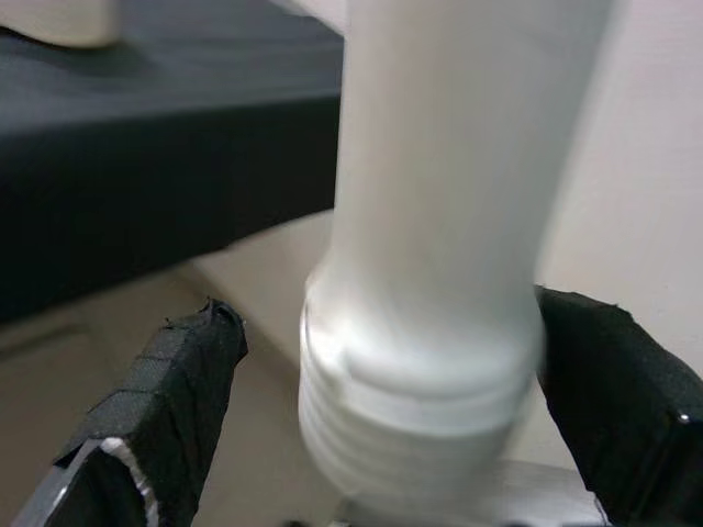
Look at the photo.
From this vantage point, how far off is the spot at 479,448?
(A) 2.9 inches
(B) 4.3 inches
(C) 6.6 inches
A

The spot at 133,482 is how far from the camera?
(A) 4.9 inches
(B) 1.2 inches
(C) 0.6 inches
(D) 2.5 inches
D

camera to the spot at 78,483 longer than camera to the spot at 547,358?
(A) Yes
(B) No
B

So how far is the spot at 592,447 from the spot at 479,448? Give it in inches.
0.8 inches.

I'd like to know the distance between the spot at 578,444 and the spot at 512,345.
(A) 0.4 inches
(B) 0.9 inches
B

